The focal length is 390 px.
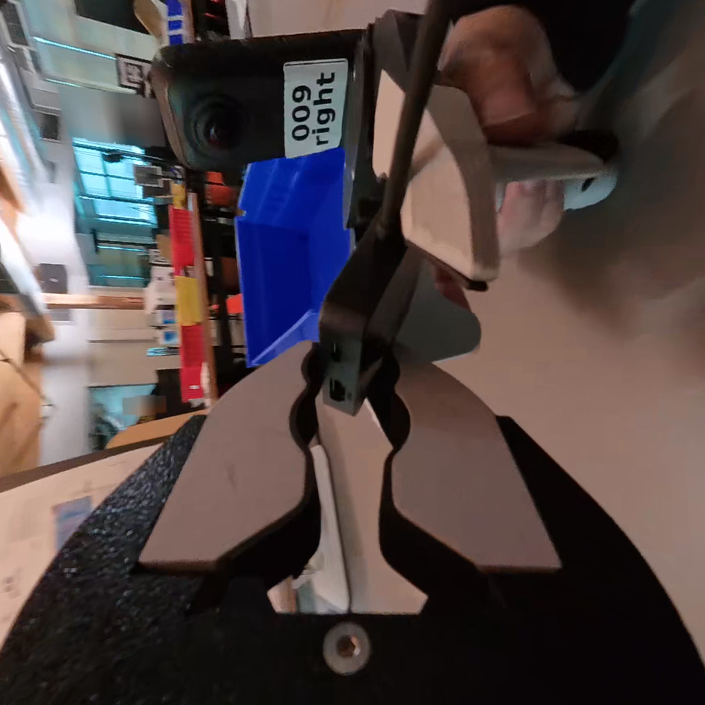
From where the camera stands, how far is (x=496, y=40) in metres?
0.13

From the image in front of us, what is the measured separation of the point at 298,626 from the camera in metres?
0.05

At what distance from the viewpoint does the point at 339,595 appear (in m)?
0.52

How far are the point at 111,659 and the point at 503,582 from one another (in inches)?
2.20

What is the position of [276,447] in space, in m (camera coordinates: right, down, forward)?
(-0.016, 0.021, 0.083)

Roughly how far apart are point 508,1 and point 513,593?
0.18m

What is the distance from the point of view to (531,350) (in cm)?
23.3

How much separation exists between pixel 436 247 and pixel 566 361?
16.0cm

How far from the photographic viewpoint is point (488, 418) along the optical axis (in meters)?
0.09

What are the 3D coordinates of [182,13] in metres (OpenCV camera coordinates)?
(-1.253, -2.481, 3.074)

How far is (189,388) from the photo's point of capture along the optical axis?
203.0 centimetres

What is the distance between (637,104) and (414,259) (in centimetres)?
14.8

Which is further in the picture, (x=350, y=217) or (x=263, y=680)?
(x=350, y=217)

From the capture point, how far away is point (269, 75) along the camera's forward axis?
172 millimetres

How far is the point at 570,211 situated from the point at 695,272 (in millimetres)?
69

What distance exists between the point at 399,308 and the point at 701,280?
130mm

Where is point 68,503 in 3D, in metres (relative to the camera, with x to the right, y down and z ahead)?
(-0.379, 0.203, 0.505)

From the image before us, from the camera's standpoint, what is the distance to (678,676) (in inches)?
1.85

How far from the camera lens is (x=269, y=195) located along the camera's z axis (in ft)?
1.64
